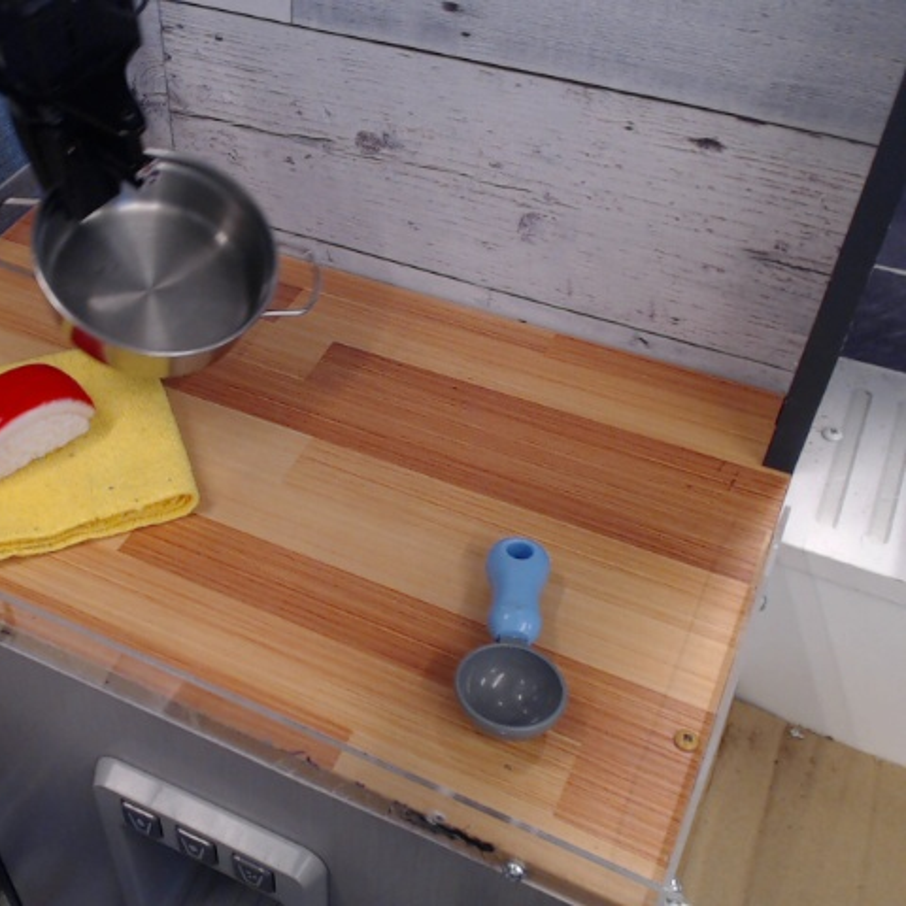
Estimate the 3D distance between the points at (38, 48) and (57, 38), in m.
0.008
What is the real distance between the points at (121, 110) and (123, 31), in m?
0.037
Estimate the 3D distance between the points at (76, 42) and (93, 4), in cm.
1.5
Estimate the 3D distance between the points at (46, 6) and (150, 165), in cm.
6.5
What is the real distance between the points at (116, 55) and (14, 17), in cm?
4.5
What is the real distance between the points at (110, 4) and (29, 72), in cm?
3.9
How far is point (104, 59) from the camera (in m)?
0.431
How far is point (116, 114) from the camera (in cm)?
41.5
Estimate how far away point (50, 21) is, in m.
0.402
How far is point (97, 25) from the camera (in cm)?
41.9
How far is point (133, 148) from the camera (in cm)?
42.0
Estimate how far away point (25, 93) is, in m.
0.428
